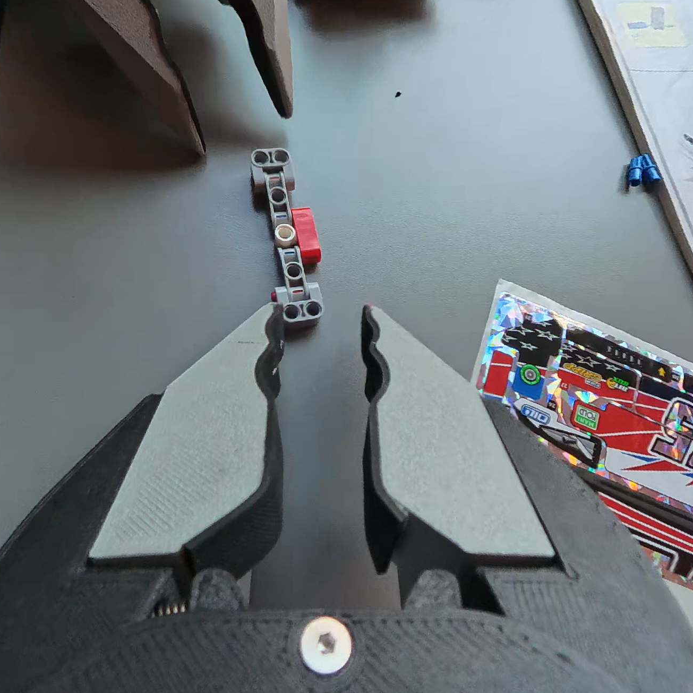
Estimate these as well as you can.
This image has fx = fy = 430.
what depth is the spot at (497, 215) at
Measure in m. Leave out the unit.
0.194
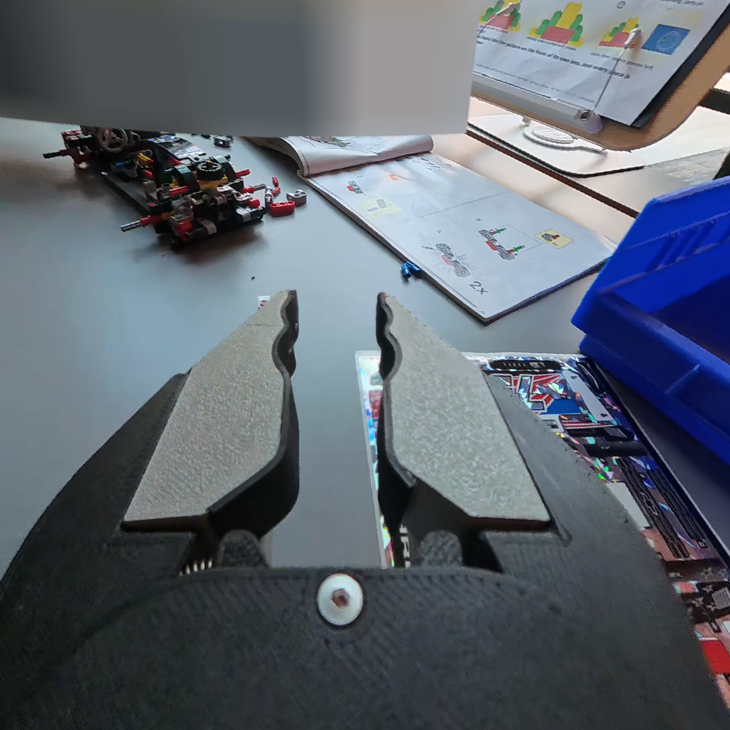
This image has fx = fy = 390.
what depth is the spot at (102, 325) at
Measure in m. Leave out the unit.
0.231
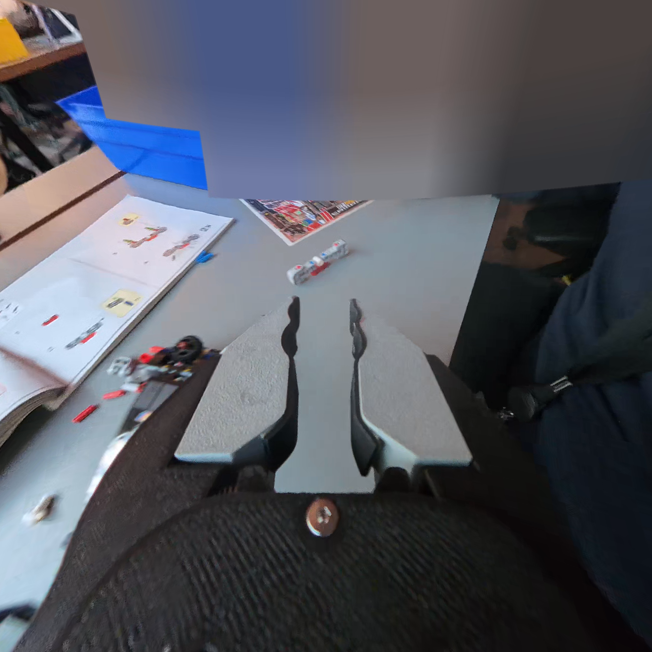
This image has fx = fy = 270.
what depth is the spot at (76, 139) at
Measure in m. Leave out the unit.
2.011
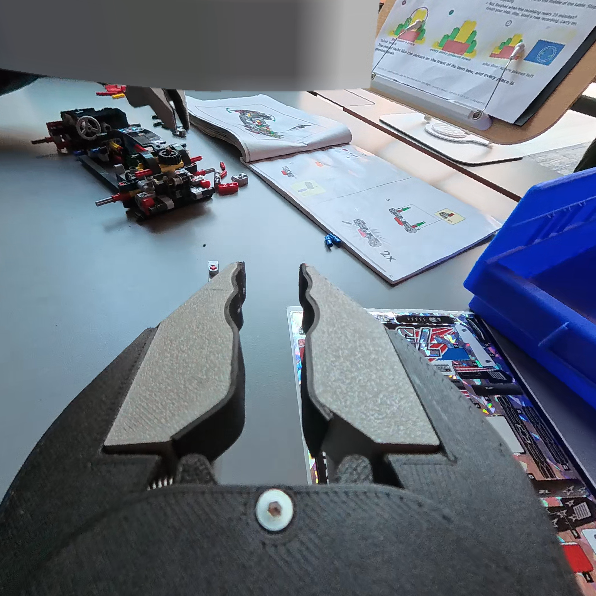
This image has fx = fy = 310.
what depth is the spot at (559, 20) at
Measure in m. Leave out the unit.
0.397
